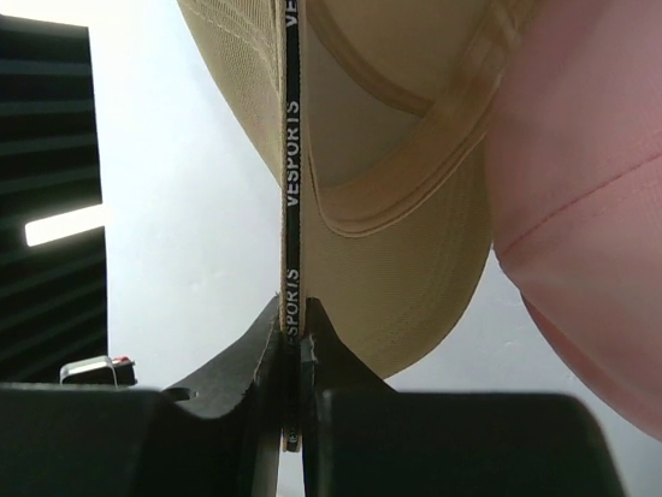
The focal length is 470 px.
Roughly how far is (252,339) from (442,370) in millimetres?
609

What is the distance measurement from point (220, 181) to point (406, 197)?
0.571 metres

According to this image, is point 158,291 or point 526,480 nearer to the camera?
point 526,480

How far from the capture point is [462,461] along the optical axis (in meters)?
0.032

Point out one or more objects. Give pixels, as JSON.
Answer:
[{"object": "pink cap", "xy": [606, 200]}]

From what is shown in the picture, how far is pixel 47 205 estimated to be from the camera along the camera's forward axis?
6.694 feet

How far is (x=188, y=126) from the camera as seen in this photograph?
2.377 feet

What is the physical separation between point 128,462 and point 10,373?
2.605 m

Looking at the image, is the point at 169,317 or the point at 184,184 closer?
the point at 184,184

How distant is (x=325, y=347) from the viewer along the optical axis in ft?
0.336

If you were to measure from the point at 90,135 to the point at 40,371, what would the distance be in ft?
3.871

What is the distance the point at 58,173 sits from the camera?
203.2cm

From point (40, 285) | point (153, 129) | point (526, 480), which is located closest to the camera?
point (526, 480)

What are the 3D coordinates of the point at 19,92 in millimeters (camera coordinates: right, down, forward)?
(-1217, -612, 1795)

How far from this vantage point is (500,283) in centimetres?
59.4

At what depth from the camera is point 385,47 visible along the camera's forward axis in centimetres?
20.3

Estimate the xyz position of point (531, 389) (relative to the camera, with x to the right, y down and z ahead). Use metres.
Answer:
(0.262, 0.184, 0.618)

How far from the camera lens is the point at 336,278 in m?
0.191
